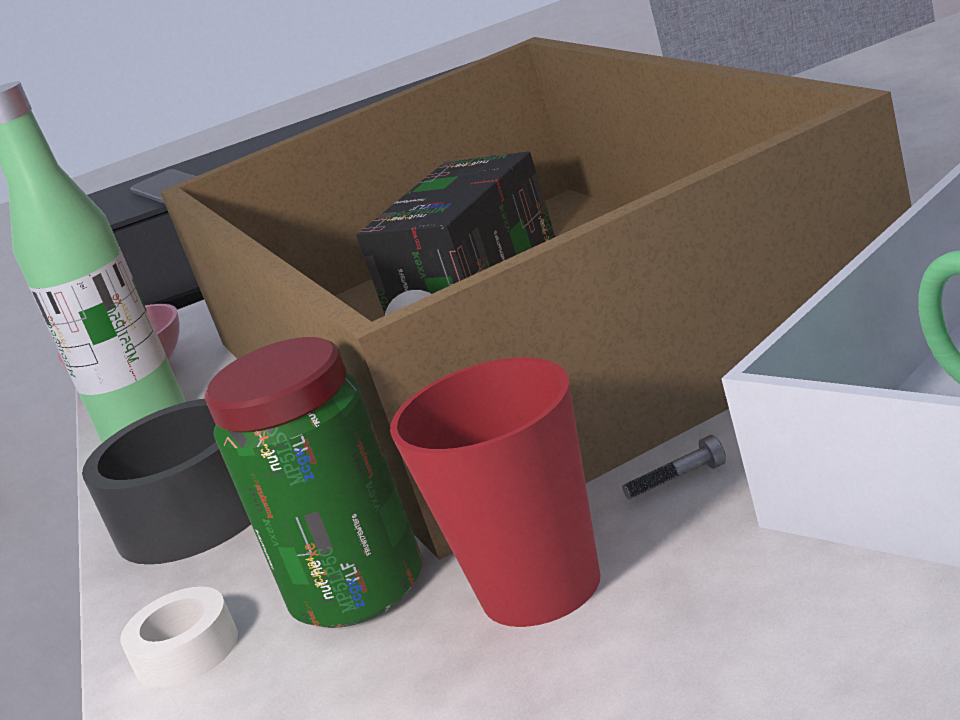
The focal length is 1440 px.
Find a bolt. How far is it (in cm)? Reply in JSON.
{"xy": [679, 467], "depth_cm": 67.3}
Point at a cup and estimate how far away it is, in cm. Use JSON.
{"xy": [506, 485], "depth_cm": 57.2}
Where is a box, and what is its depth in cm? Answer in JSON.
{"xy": [456, 225], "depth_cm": 90.9}
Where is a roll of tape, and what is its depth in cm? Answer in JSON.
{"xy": [170, 498], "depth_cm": 74.4}
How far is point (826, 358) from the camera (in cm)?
64.3
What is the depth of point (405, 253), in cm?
92.7
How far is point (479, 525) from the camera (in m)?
0.58
